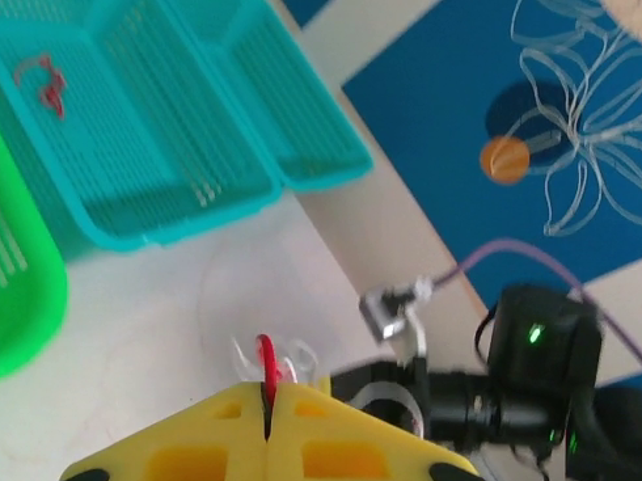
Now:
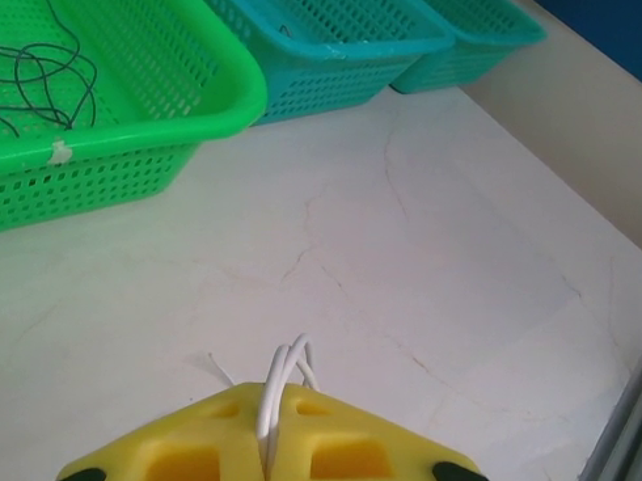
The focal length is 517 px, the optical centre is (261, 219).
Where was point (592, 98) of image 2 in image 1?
[398, 230]
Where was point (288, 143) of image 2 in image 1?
[105, 281]
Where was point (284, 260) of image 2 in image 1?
[70, 428]
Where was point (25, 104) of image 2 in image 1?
out of view
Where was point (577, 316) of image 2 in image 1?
hidden
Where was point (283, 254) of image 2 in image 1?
[70, 422]
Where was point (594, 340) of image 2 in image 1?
hidden
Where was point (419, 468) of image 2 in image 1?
on the gripper
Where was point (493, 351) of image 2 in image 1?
out of view
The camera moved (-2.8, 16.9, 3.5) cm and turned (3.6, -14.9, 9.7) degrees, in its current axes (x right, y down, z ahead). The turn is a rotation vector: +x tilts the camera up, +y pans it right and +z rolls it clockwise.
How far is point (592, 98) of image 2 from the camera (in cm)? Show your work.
Same point in image 1: (398, 230)
Lens distortion: small
Without the rotation = (398, 230) rotated by (-3.6, 14.9, -9.7) degrees = (559, 227)
Disparity in y = 227 - 98 = 129 px
Pixels from centre = 227 - 219 = 8 px
Depth = (focal length * move down - pixels from centre * move ahead) / disparity = (517 * 16.9 - 8 * 3.5) / 129 = (8737.3 - 28) / 129 = 8709.3 / 129 = 67.5 cm
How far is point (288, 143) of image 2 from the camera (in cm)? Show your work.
Same point in image 1: (105, 281)
Lens distortion: small
Without the rotation = (105, 281) rotated by (-3.6, 14.9, -9.7) degrees = (257, 325)
Disparity in y = 325 - 143 = 182 px
Pixels from centre = 325 - 219 = 106 px
Depth = (focal length * move down - pixels from centre * move ahead) / disparity = (517 * 16.9 - 106 * 3.5) / 182 = (8737.3 - 371) / 182 = 8366.3 / 182 = 46.0 cm
